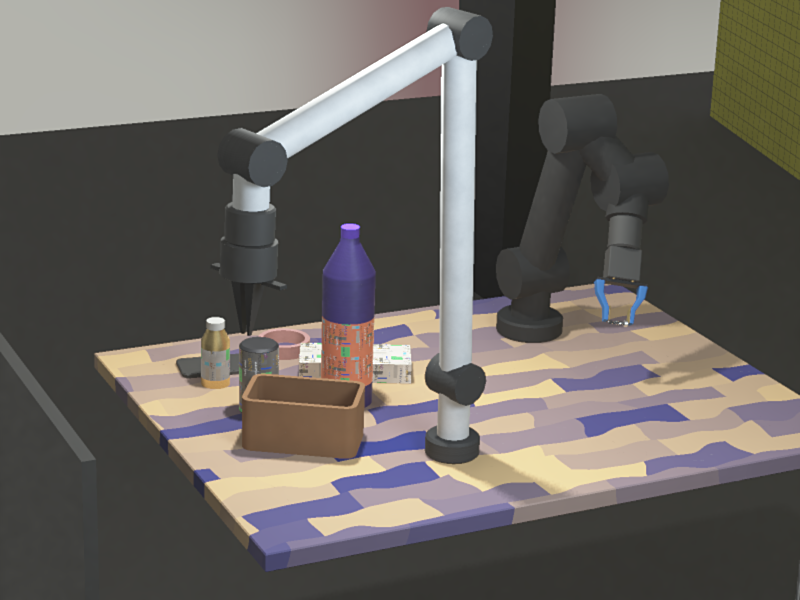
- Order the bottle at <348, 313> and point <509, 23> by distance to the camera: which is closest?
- the bottle at <348, 313>
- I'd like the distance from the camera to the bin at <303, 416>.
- around 313 centimeters
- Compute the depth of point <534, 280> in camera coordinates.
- around 360 centimeters
